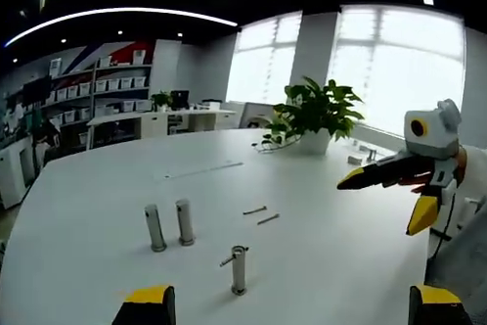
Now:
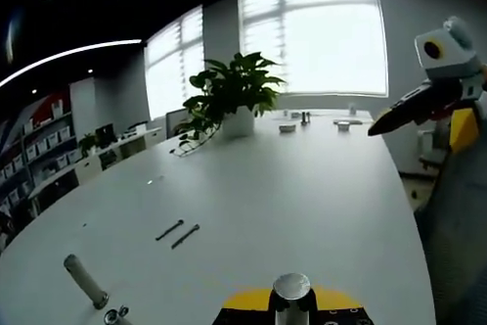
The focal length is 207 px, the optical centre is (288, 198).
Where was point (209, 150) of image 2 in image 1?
[285, 155]
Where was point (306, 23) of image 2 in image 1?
[395, 61]
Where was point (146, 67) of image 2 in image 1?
[235, 51]
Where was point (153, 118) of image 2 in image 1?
[228, 100]
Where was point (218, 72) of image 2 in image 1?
[311, 91]
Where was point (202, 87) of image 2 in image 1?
[293, 98]
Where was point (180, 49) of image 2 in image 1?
[272, 46]
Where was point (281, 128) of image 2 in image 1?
[349, 158]
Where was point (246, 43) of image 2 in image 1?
[335, 63]
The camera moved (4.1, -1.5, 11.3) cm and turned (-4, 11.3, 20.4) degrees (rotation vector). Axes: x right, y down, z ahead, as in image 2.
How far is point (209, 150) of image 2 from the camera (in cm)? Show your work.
In image 1: (285, 155)
Lens distortion: too large to triangulate
Estimated depth: about 68.3 cm
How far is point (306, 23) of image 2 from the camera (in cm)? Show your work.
In image 1: (395, 61)
Lens distortion: too large to triangulate
Estimated depth: about 178.4 cm
